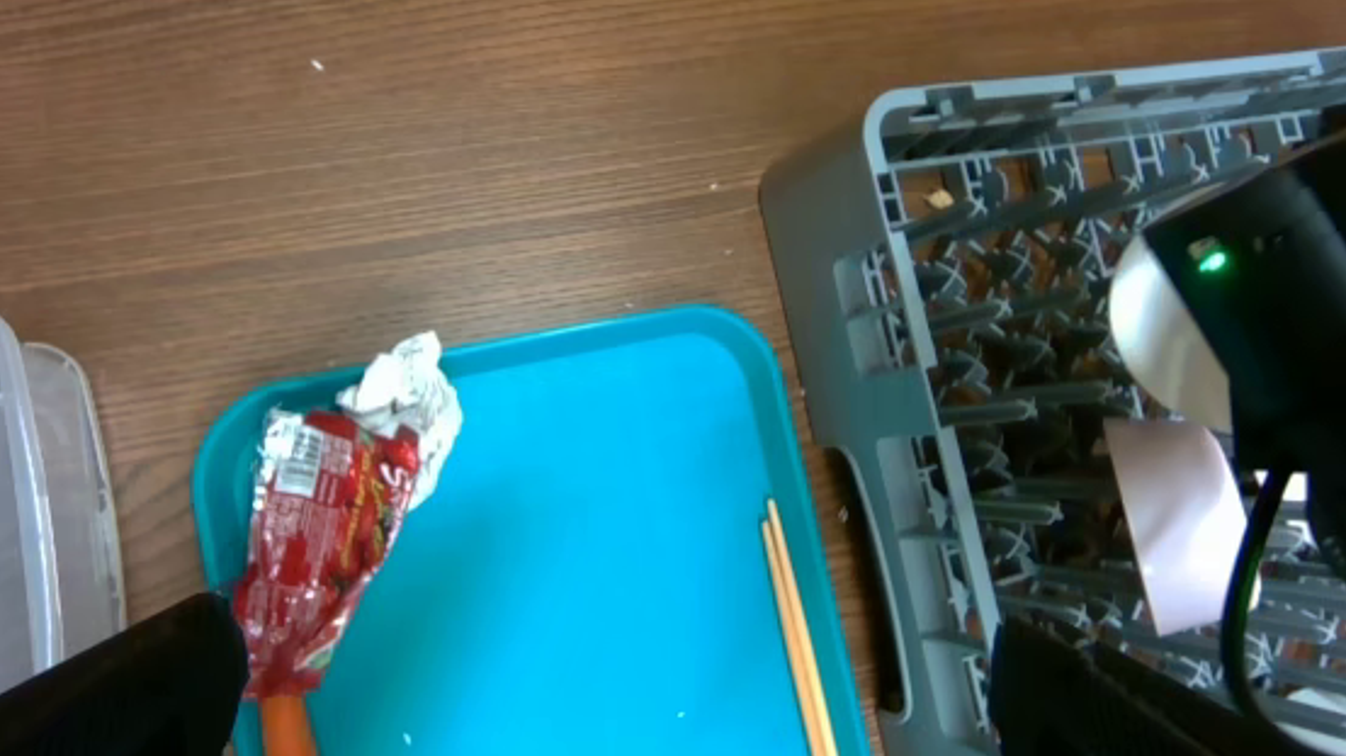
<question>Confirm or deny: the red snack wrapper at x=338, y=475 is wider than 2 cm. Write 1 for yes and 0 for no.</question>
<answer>1</answer>
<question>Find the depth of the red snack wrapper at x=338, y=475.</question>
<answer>Approx. 35.8 cm.</answer>
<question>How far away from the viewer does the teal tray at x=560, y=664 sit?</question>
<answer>Approx. 40.5 cm.</answer>
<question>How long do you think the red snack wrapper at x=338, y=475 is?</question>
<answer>Approx. 12.3 cm.</answer>
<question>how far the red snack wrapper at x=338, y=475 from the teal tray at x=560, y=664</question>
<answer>Approx. 15.0 cm.</answer>
